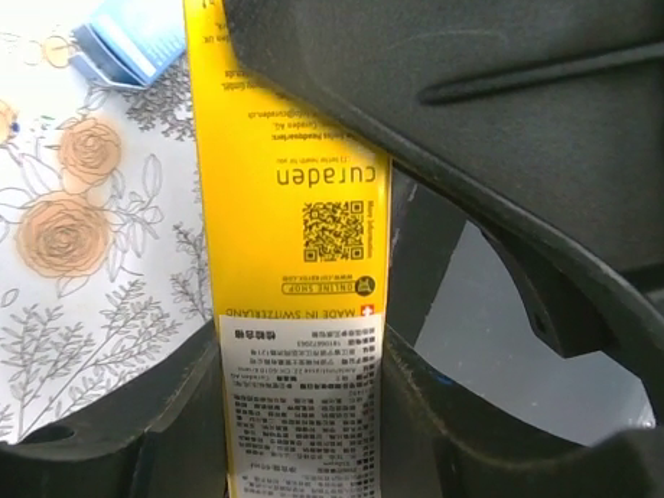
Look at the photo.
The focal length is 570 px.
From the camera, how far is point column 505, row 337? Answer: Looks like 45.4 cm.
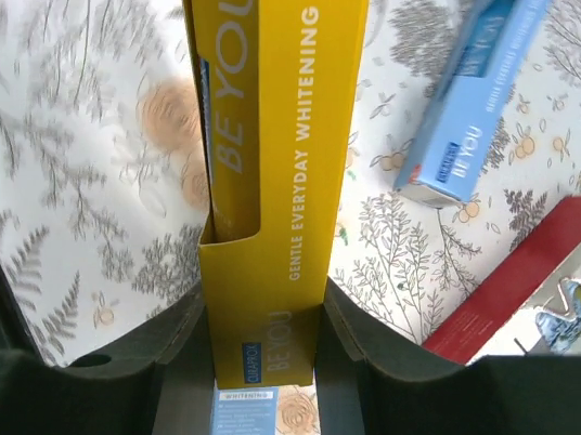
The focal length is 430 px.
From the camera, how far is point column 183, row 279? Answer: Looks like 23.5 cm.
